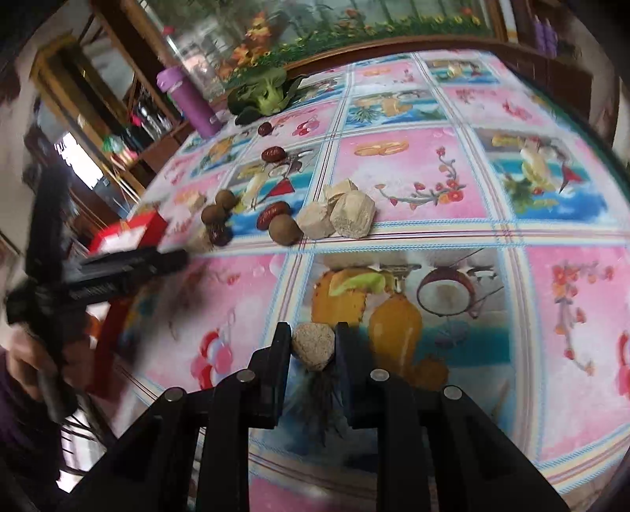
brown fruit position in the image = (x=284, y=230)
pale rough chunk position in the image = (x=314, y=345)
